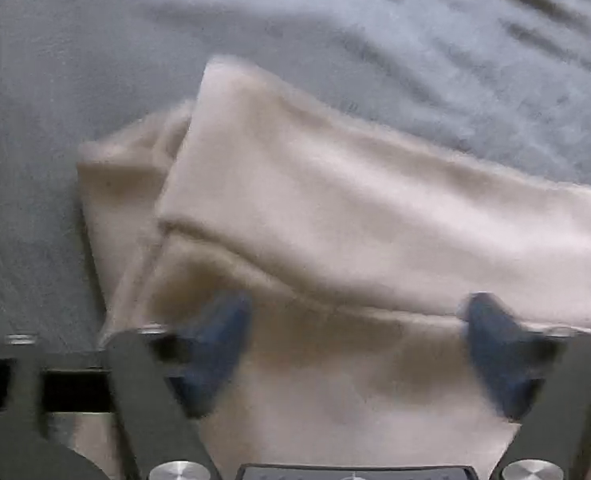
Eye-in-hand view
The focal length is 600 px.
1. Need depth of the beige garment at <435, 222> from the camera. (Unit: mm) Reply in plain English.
The beige garment at <435, 222> sits 222 mm from the camera.
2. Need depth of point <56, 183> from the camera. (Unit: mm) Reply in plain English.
Point <56, 183> sits 204 mm from the camera.
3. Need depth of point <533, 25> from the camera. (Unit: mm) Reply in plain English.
Point <533, 25> sits 433 mm from the camera.
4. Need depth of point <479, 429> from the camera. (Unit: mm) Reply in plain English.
Point <479, 429> sits 180 mm from the camera.
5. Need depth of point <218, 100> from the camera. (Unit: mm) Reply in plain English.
Point <218, 100> sits 207 mm from the camera.
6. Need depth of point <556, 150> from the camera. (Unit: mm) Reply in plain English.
Point <556, 150> sits 329 mm from the camera.
